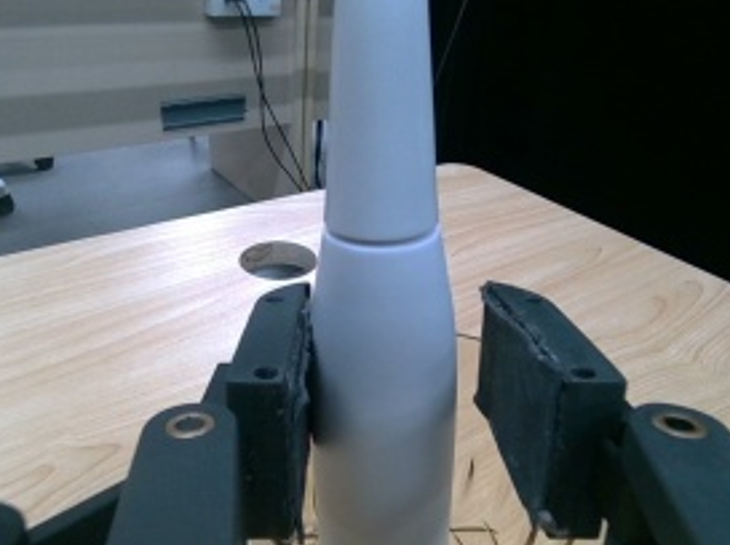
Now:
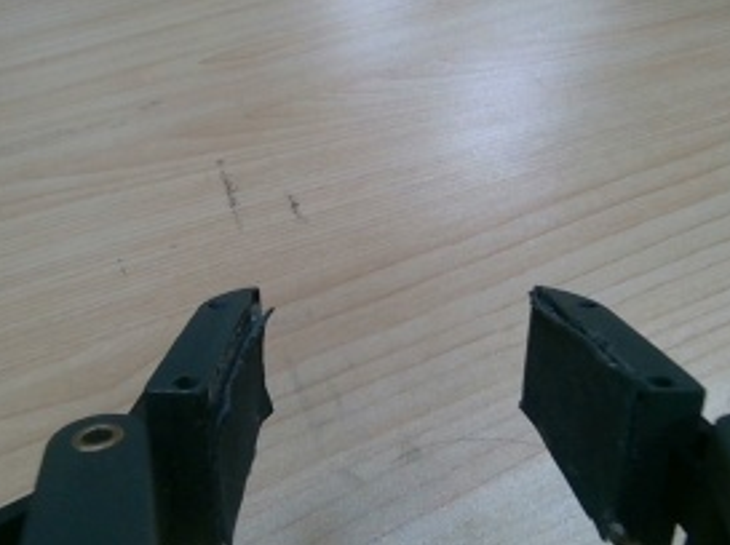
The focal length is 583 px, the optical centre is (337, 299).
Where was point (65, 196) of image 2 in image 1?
out of view
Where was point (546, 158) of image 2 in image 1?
out of view
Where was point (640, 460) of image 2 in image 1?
on the gripper
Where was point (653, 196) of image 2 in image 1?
out of view
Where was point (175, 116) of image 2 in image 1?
out of view
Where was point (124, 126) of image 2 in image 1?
out of view
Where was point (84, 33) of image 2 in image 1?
out of view
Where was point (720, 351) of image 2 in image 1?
out of view
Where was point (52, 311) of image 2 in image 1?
out of view
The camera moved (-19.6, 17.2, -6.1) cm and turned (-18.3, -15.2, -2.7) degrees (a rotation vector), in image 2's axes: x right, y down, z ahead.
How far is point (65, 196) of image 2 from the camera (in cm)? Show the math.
Match in image 1: out of view, so can't triangulate
Estimated depth ≈ 22.8 cm
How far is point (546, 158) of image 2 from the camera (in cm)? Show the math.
Match in image 1: out of view, so can't triangulate
Estimated depth ≈ 21.7 cm
